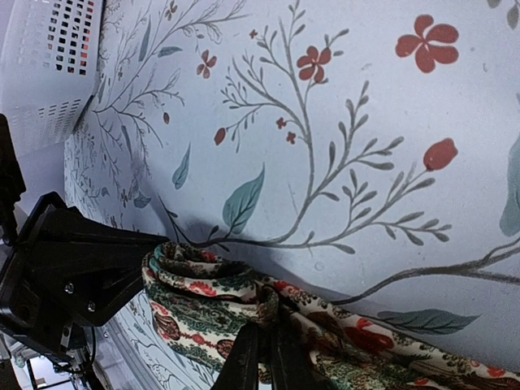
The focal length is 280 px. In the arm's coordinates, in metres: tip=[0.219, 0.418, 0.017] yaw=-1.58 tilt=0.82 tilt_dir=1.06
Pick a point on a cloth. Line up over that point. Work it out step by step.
Cloth: pixel (205, 296)
Spot straight below the gripper: (265, 334)
Gap right in the picture ≈ -0.017 m
Gap up in the picture ≈ 0.016 m
Picture right, in the arm's axes = (cos(yaw), sin(yaw)) = (cos(-1.58), sin(-1.58)) = (-0.009, -1.000)
Picture up, in the arm's axes = (-sin(yaw), cos(yaw)) = (1.000, -0.009)
Move = gap right * picture right + gap up * picture up = -0.017 * (-0.009, -1.000) + 0.016 * (1.000, -0.009) = (0.016, 0.017) m
Target = tip + move = (0.219, 0.418) + (0.016, 0.017) = (0.235, 0.435) m
Distance to move = sqrt(0.016^2 + 0.017^2) = 0.023 m
Lined up already (within 0.02 m)? 0.023 >= 0.02, so no
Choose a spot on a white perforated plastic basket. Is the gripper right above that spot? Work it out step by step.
White perforated plastic basket: pixel (51, 38)
Spot straight below the gripper: (265, 334)
Gap right in the picture ≈ -0.220 m
Gap up in the picture ≈ 0.198 m
Picture right, in the arm's axes = (cos(yaw), sin(yaw)) = (cos(-1.58), sin(-1.58)) = (-0.009, -1.000)
Picture up, in the arm's axes = (-sin(yaw), cos(yaw)) = (1.000, -0.009)
Move = gap right * picture right + gap up * picture up = -0.220 * (-0.009, -1.000) + 0.198 * (1.000, -0.009) = (0.200, 0.218) m
Target = tip + move = (0.219, 0.418) + (0.200, 0.218) = (0.419, 0.636) m
Distance to move = sqrt(0.200^2 + 0.218^2) = 0.296 m
Lined up (within 0.02 m)? 0.296 >= 0.02, so no
